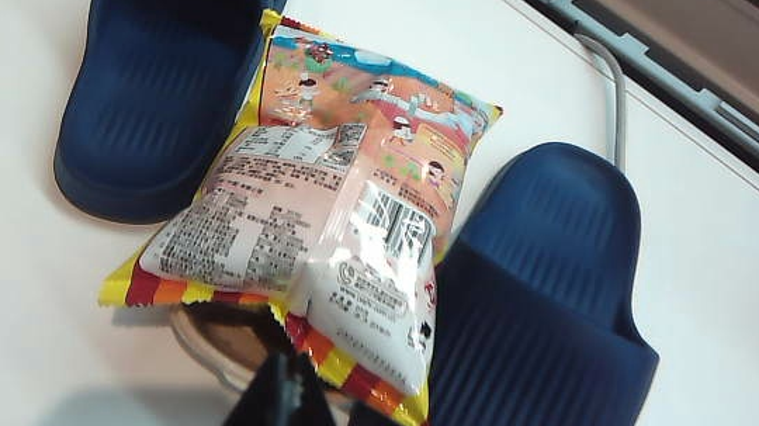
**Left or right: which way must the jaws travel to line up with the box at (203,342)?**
left

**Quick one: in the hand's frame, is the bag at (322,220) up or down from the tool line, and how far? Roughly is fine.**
down: 0.09m

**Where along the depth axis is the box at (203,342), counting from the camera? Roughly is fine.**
0.27m

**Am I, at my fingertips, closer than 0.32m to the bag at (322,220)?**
yes

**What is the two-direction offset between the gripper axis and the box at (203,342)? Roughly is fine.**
left: 0.05m, down: 0.14m

